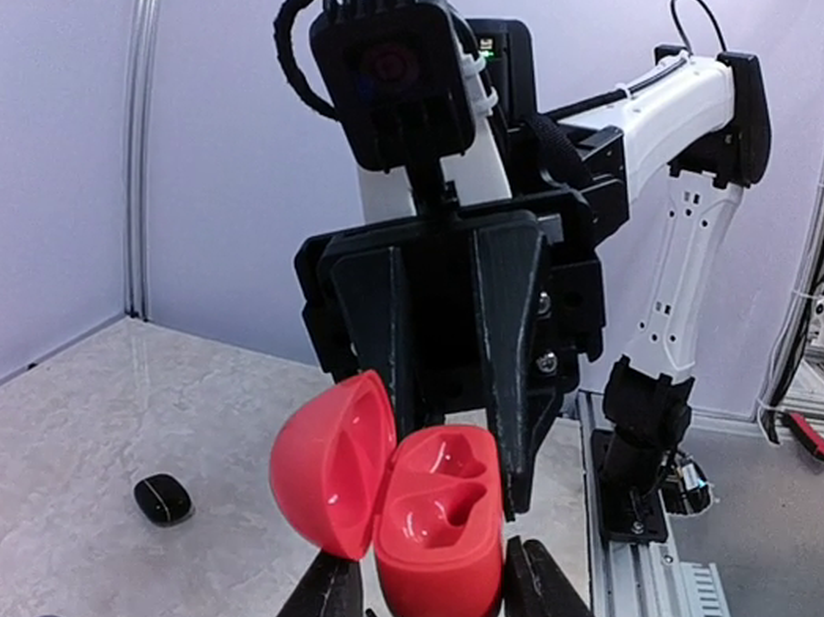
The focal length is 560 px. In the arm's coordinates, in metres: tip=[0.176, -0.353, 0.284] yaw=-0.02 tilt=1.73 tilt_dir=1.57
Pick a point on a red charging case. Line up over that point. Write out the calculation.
Red charging case: pixel (424, 499)
Where the gripper would land: (430, 563)
Offset right in the image ~ -0.003 m
Offset up in the image ~ -0.001 m
Image right, in the arm's axes = (cos(yaw), sin(yaw)) = (cos(-0.02), sin(-0.02)) = (1.000, -0.020)
Image up, in the arm's axes = (-sin(yaw), cos(yaw)) = (0.020, 1.000)
Move = offset right * image right + offset up * image up = -0.003 * (1.000, -0.020) + (-0.001) * (0.020, 1.000) = (-0.003, -0.001) m
Goal = tip + move = (0.176, -0.353) + (-0.003, -0.001) = (0.173, -0.354) m
Distance to move = sqrt((-0.003)**2 + (-0.001)**2) = 0.003 m
Lined up before moving (within 0.02 m)? 0.003 < 0.02, so yes
